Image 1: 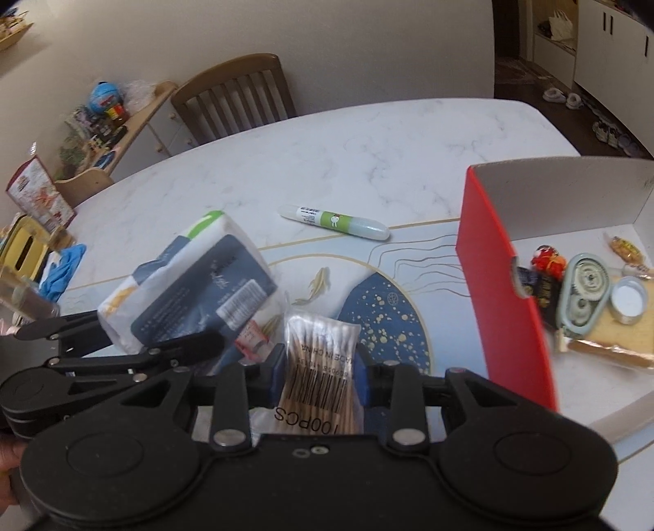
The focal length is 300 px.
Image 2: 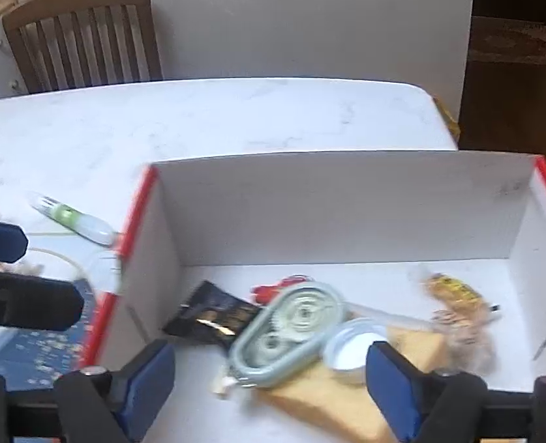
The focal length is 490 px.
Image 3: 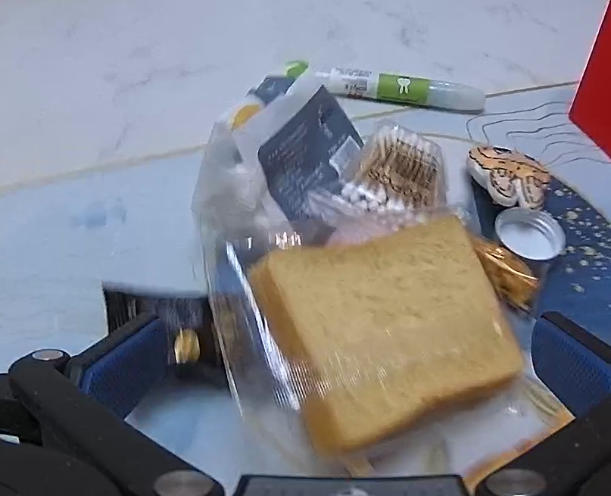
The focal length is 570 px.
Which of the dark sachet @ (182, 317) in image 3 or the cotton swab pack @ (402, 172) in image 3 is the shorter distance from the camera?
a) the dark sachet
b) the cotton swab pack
a
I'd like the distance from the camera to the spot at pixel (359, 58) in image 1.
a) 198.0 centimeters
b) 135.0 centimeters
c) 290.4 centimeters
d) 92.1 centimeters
d
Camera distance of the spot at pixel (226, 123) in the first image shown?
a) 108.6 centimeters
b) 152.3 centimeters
a
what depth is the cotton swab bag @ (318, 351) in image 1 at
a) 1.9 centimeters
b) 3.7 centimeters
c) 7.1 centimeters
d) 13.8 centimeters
d
